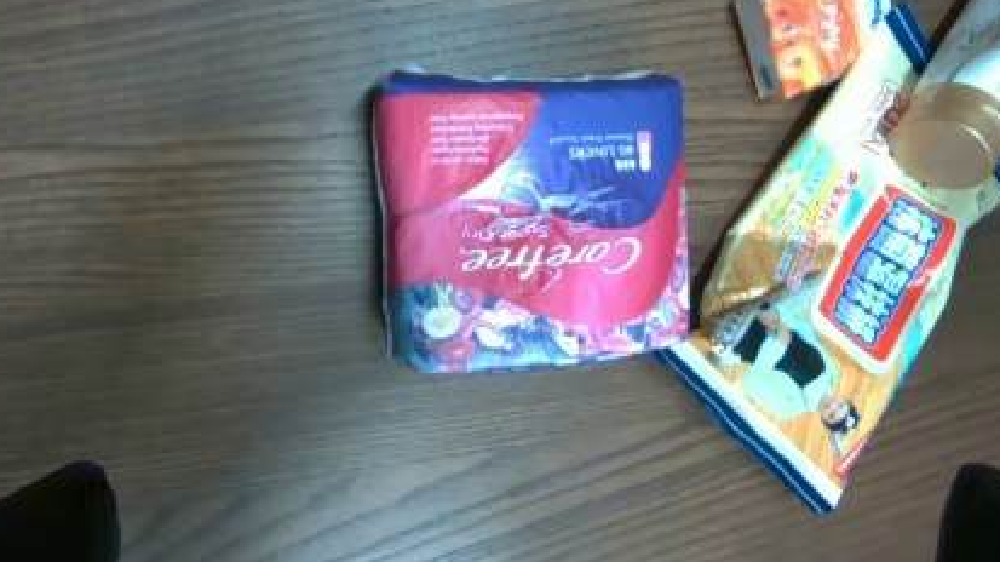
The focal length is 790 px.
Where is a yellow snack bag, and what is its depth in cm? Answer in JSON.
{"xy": [831, 279], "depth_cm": 38.7}
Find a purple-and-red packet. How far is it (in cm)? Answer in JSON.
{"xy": [529, 168], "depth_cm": 31.8}
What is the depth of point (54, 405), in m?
0.333
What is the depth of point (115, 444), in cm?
34.0
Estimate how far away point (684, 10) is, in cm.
39.3
